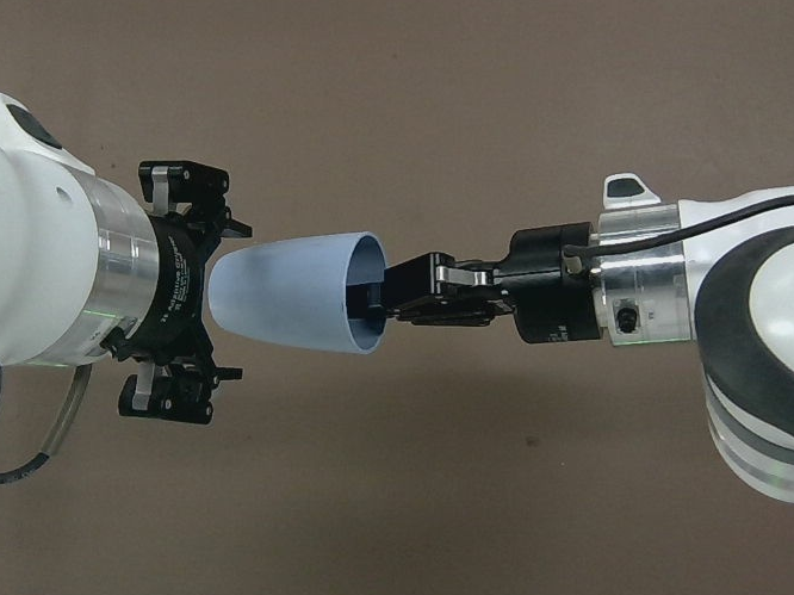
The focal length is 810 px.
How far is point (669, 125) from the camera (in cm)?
87.1
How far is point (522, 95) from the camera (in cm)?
87.3
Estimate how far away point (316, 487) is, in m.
0.836
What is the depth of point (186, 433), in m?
0.837
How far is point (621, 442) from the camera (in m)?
0.839
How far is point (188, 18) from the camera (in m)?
0.877
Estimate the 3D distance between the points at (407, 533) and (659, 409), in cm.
29.0
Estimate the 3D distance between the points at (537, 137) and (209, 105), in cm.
35.3
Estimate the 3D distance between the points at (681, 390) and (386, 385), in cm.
30.6
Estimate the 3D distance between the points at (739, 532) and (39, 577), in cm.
71.1
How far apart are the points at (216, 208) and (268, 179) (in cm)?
37.5
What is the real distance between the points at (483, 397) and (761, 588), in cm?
33.7
